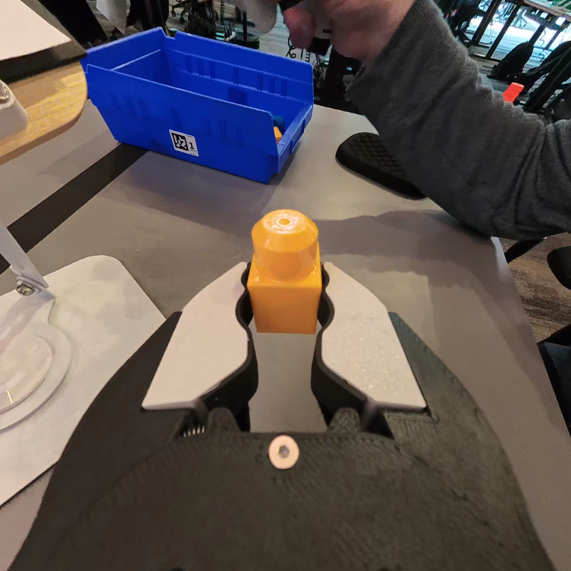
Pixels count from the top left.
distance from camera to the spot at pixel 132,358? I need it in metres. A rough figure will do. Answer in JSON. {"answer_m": 0.07}
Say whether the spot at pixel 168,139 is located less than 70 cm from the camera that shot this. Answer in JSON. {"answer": true}
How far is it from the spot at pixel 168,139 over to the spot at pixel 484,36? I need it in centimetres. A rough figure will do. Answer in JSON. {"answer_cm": 698}
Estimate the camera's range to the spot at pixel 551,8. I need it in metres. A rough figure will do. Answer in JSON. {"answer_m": 2.61}
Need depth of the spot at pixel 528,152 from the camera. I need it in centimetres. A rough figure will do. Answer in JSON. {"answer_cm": 28}
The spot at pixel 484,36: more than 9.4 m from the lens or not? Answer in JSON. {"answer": false}
